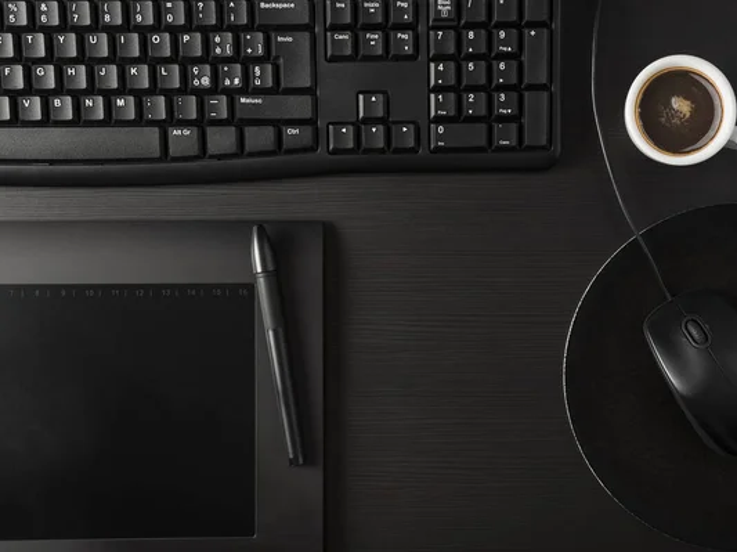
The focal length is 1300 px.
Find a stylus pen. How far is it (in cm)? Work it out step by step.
Position in the image: (275, 336)
Edges: (259, 226), (297, 464)
Size in the image = sqrt((297 - 259)^2 + (464 - 226)^2) = 241 px
Physical size: about 15.1 cm
Depth = focal length * physical size / size in the image = 1300 * 15.1 / 241 = 81.5 cm
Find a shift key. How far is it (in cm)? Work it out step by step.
Position in the image: (273, 108)
Edges: (234, 108), (313, 108)
Size in the image = 313 - 234 = 79 px
Physical size: about 4.8 cm
Depth = focal length * physical size / size in the image = 1300 * 4.8 / 79 = 79.0 cm
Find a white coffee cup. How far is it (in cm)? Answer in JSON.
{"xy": [725, 104], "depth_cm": 78.6}
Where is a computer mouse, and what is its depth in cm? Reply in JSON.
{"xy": [718, 374], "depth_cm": 75.9}
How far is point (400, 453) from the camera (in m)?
0.835
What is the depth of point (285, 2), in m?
0.789
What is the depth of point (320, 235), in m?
0.826
